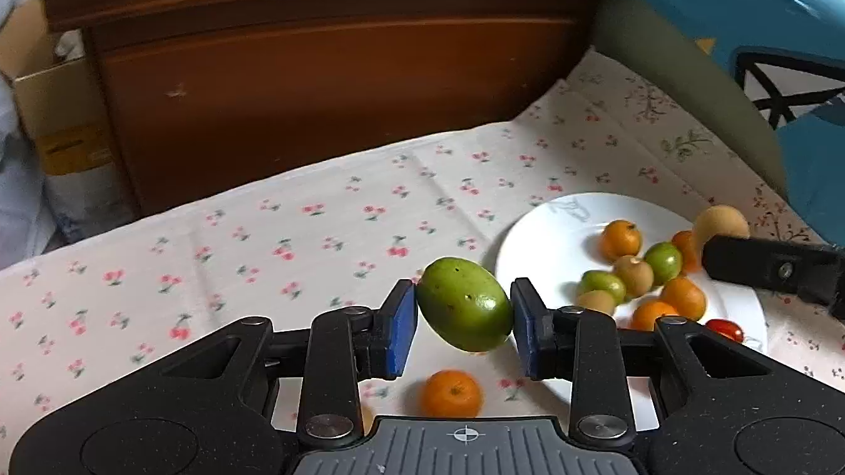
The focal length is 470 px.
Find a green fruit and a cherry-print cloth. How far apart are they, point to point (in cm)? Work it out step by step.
Green fruit: pixel (460, 300), depth ≈ 14.1 cm
Cherry-print cloth: pixel (301, 243), depth ≈ 29.8 cm
Offset across the image ≈ 11.0 cm
Depth offset = 29.8 - 14.1 = 15.7 cm
Distance = √(offset across the image² + depth offset²) = √(11.0² + 15.7²) = 19.2 cm
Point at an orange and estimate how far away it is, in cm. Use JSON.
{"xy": [450, 393], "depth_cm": 21.4}
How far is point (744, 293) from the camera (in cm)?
30.9
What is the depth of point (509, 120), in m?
0.481
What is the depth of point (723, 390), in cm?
6.0
